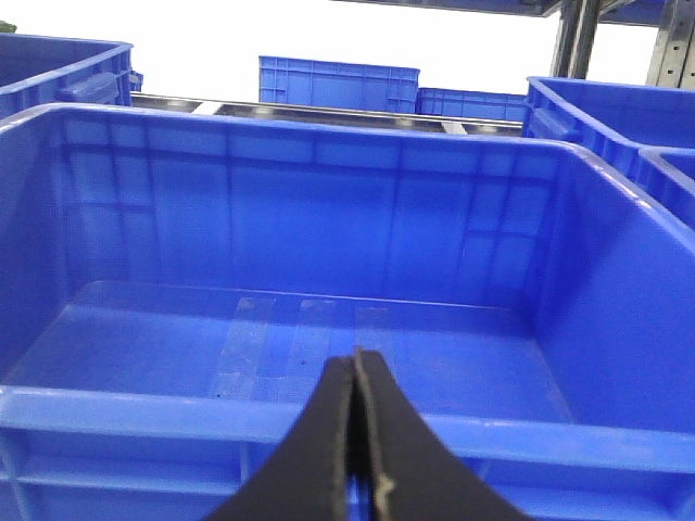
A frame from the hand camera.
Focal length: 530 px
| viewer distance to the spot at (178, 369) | 39 cm |
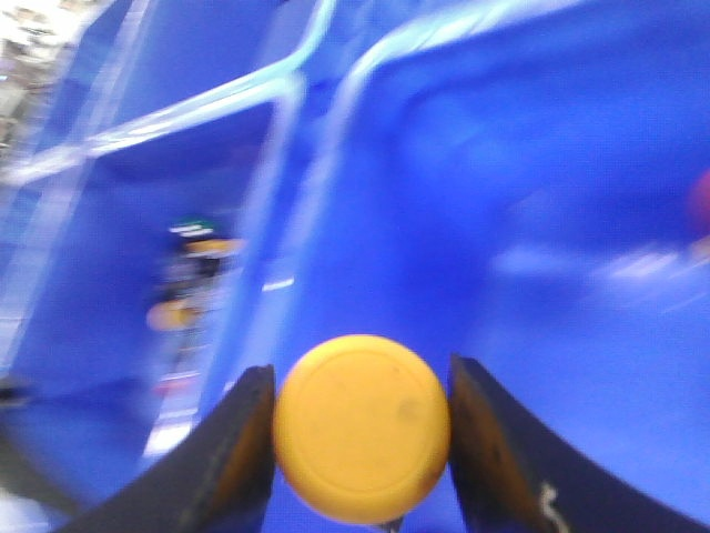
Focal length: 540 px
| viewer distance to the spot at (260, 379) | 10 cm |
